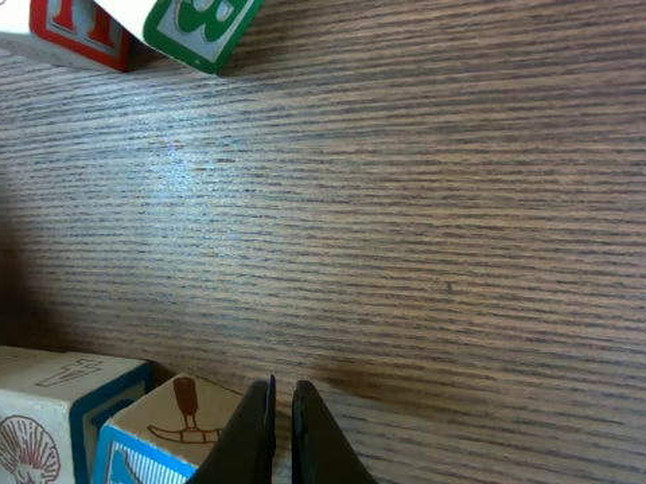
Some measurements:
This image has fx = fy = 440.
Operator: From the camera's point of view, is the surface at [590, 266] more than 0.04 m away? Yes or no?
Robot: Yes
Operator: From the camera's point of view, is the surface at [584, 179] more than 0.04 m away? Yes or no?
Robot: Yes
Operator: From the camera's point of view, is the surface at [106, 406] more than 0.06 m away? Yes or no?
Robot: Yes
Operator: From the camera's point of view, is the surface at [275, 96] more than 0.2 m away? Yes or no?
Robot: No
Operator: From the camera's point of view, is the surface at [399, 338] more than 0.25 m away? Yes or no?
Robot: No
